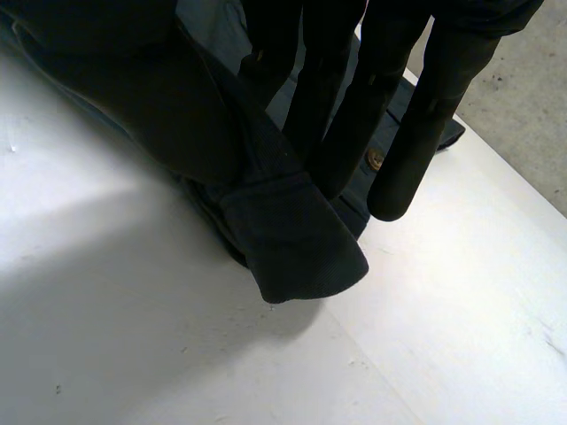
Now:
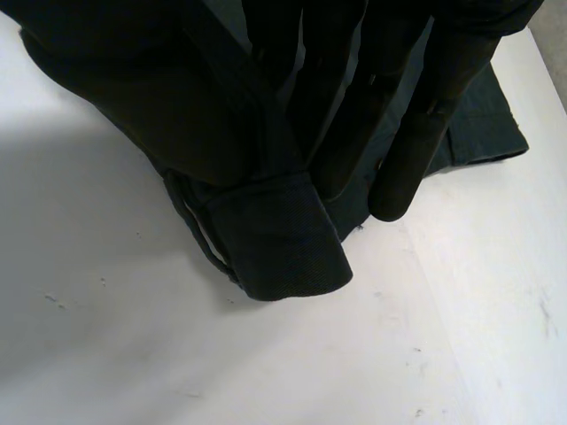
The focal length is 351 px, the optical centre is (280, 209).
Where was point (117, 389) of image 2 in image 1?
out of view
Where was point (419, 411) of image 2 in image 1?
out of view
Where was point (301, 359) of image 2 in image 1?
out of view
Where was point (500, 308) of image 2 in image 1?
[510, 377]
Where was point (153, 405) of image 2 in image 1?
out of view
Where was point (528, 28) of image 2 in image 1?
hidden
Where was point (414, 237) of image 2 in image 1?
[359, 336]
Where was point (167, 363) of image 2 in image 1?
out of view
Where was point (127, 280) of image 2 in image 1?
out of view
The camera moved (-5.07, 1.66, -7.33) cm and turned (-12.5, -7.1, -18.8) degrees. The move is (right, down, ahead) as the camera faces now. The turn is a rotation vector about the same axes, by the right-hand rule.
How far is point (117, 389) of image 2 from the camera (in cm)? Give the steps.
In image 1: out of view, so can't triangulate
Estimated depth ≈ 12.4 cm
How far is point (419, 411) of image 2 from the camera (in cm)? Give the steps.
In image 1: out of view, so can't triangulate
Estimated depth ≈ 20.3 cm
